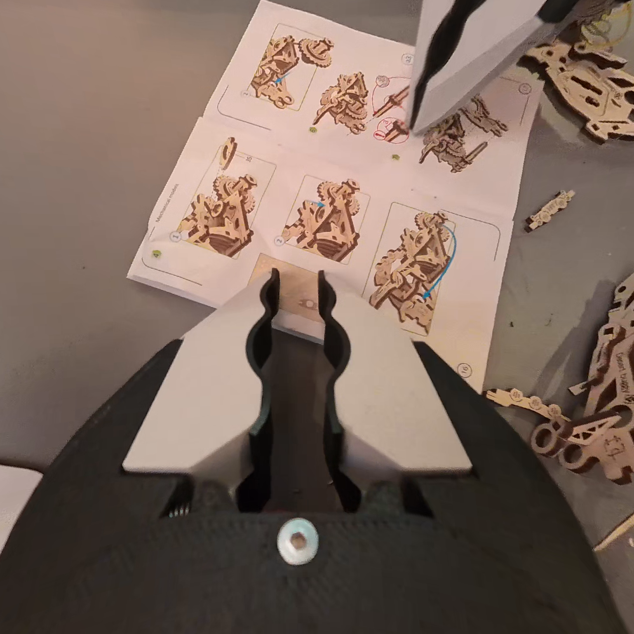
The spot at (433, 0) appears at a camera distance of 5 in.
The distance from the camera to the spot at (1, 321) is 5 in.
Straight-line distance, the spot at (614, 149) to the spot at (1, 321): 12 in.
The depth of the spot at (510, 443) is 3 in.
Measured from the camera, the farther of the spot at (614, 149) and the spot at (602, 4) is the spot at (614, 149).
